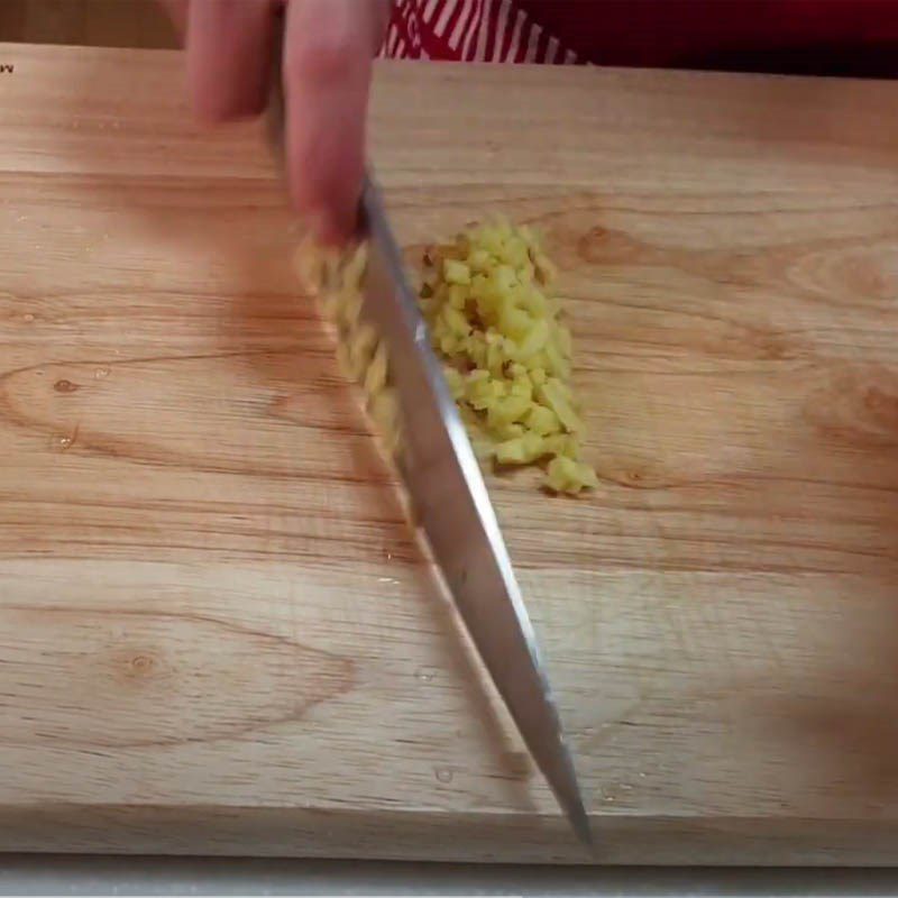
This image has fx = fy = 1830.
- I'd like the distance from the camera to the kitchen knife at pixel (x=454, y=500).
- 0.479 m.
